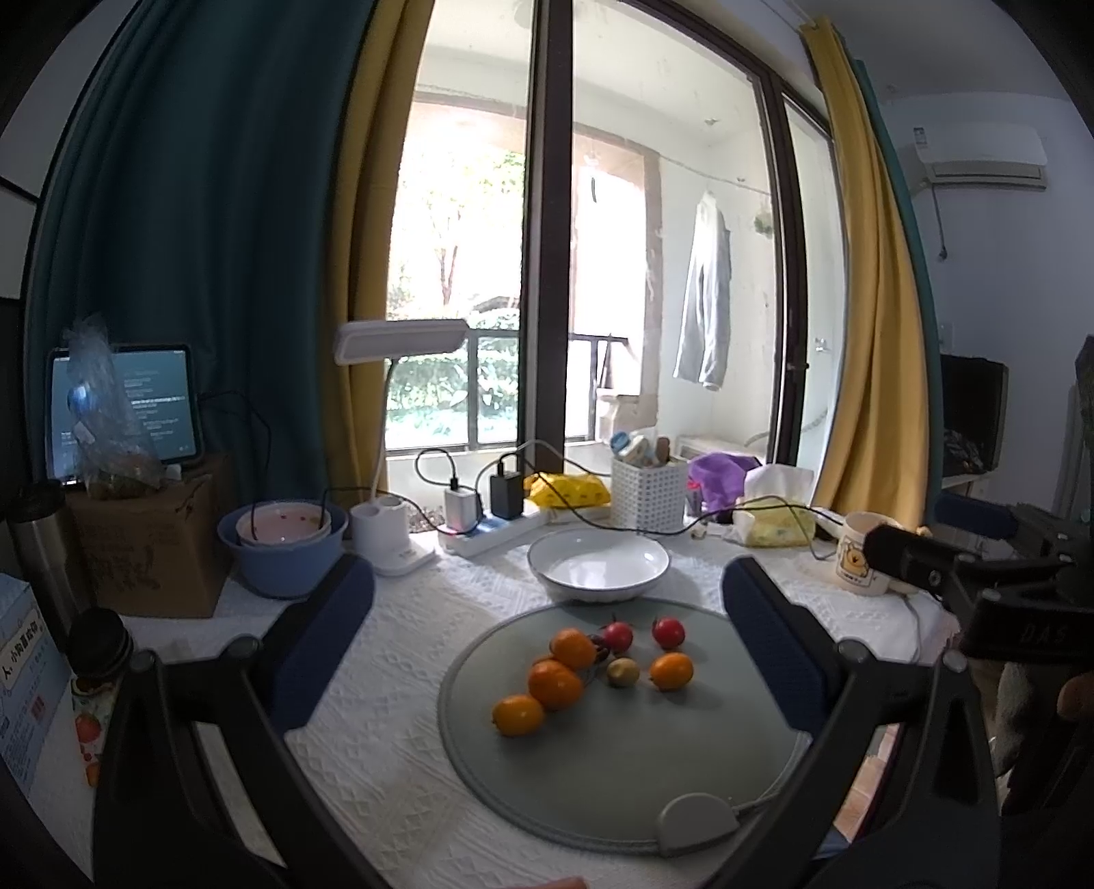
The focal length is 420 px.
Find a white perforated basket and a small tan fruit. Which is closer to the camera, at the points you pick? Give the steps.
White perforated basket: pixel (647, 498), depth ≈ 59.3 cm
Small tan fruit: pixel (621, 671), depth ≈ 30.6 cm
Comparison: 30.6 < 59.3
Closer: small tan fruit
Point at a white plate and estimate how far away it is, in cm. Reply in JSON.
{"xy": [582, 563], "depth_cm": 53.1}
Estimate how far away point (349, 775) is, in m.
0.195
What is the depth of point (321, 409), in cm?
50.4
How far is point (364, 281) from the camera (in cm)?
45.9
